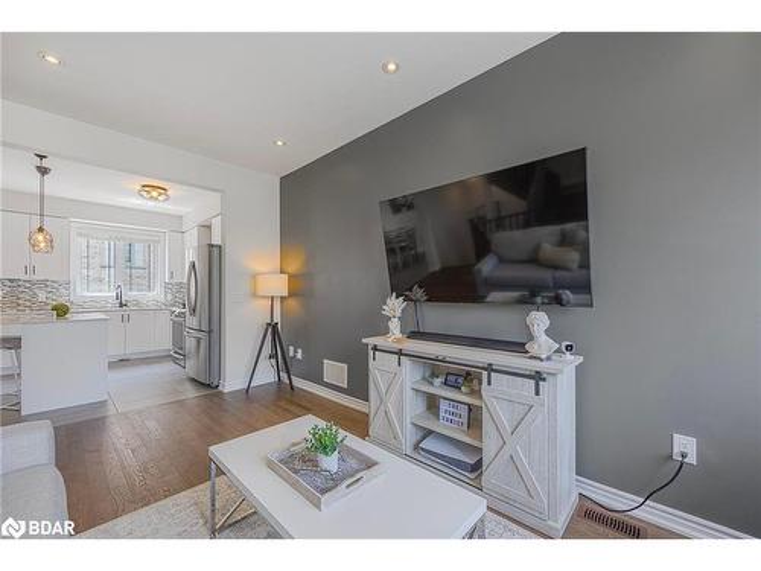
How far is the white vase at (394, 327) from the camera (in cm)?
253.3
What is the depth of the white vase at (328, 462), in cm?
132.8
